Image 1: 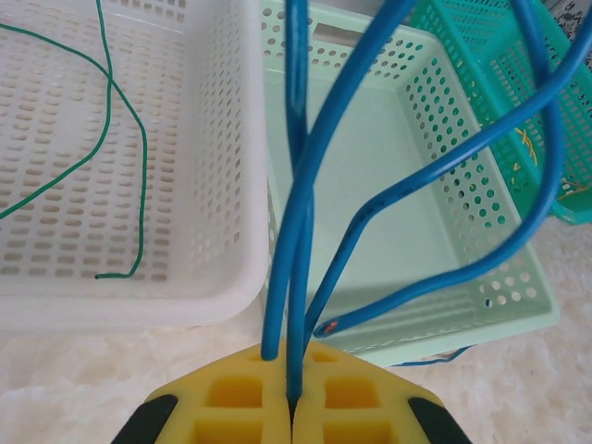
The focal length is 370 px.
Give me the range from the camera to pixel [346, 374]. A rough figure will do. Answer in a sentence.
In this image, the depth of pixel [346, 374] is roughly 3 inches.
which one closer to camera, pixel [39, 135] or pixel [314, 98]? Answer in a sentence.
Between pixel [39, 135] and pixel [314, 98], the lens is nearest to pixel [39, 135].
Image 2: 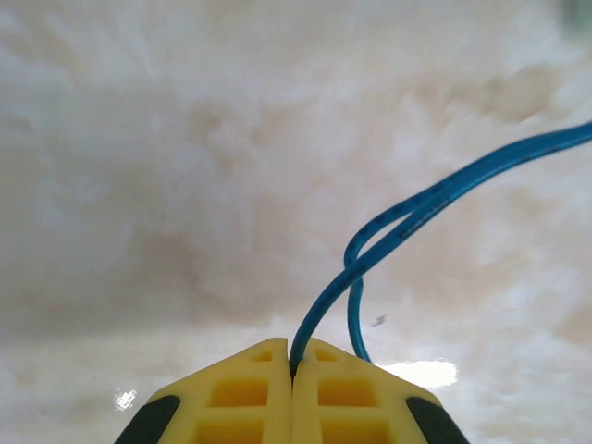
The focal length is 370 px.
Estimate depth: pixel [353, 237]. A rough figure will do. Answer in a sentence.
Relative to the camera, pixel [353, 237] sits at a depth of 6 inches.
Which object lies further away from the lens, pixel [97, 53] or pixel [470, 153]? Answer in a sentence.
Comparing how far pixel [97, 53] and pixel [470, 153] are from the camera, the farther is pixel [470, 153].
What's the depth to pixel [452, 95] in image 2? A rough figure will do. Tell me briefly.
Pixel [452, 95] in image 2 sits 6 inches from the camera.
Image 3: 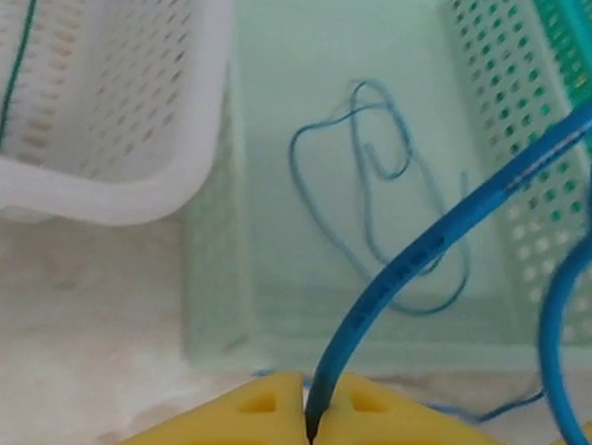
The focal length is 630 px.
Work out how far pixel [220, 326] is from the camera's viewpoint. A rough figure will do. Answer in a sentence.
Relative to the camera, pixel [220, 326] sits at a depth of 10 inches.
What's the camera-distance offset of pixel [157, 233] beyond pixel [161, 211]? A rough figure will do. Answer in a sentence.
With pixel [161, 211] set to zero depth, pixel [157, 233] sits at 4 inches.
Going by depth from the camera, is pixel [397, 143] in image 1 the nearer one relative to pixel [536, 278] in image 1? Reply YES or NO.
NO.
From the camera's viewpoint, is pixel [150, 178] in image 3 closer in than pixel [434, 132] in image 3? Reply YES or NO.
YES.
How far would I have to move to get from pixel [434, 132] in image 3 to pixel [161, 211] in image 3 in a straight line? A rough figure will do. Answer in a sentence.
distance from pixel [434, 132] in image 3 to pixel [161, 211] in image 3 is roughly 12 inches
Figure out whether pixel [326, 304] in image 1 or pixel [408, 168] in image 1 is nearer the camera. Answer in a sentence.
Between pixel [408, 168] in image 1 and pixel [326, 304] in image 1, the one more in the foreground is pixel [326, 304] in image 1.
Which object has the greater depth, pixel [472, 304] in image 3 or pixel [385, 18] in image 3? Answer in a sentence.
Between pixel [472, 304] in image 3 and pixel [385, 18] in image 3, the more distant from the lens is pixel [385, 18] in image 3.
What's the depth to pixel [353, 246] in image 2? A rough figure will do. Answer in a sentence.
Pixel [353, 246] in image 2 appears at a camera distance of 6 inches.
